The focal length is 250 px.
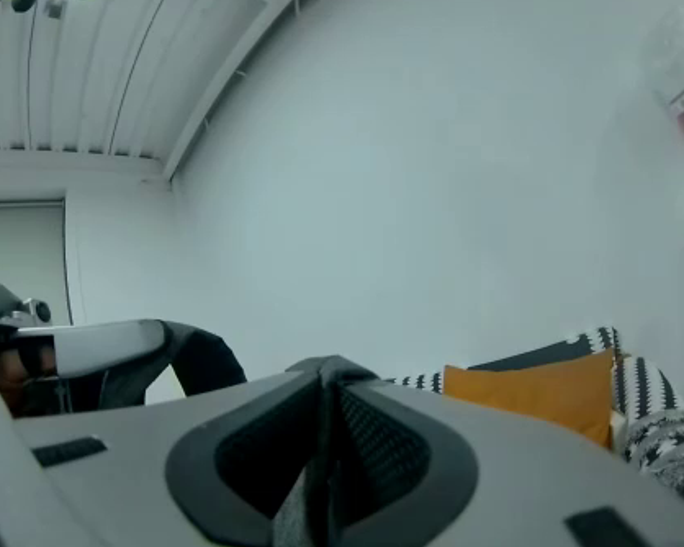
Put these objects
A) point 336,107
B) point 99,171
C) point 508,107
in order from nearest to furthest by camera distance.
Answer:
point 508,107 < point 336,107 < point 99,171

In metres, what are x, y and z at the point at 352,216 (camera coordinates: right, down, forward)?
(0.048, -0.244, 1.050)

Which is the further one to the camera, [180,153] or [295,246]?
[180,153]

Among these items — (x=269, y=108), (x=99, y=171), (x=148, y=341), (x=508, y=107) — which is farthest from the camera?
(x=99, y=171)

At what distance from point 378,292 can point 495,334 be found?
0.471m

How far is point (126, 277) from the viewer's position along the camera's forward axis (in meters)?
1.554

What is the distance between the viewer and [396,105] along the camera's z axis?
0.854 m

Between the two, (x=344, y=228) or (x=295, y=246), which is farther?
(x=295, y=246)

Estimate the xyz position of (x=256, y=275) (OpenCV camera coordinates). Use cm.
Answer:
(-53.6, 2.1, 149.0)

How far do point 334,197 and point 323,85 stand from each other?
589 mm

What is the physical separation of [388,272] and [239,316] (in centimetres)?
117.3

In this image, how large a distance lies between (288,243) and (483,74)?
1.152 metres

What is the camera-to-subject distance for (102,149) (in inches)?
57.31

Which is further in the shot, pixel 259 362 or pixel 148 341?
pixel 259 362

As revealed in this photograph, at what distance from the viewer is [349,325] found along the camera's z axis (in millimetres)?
1141

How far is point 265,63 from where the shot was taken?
4.003ft

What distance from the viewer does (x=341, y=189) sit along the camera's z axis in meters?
1.062

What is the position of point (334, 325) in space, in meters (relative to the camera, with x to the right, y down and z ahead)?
(-0.034, 0.250, 1.188)

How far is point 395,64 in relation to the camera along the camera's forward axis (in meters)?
0.815

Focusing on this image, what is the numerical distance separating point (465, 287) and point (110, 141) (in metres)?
2.765

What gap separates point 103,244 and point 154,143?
1.046 meters

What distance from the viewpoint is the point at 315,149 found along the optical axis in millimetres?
1111

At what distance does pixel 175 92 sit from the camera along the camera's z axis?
1.364 metres
